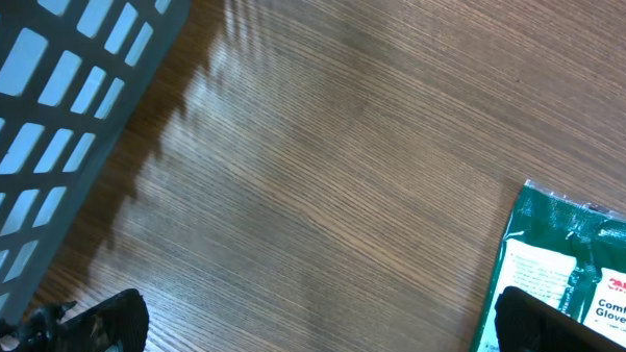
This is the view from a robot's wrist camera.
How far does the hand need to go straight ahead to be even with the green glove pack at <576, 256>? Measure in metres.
0.132m from the fingertips.
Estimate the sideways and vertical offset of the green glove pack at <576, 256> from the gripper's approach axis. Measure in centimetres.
Go 18.9cm to the right and 8.3cm down.
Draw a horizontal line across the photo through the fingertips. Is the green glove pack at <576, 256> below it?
No.
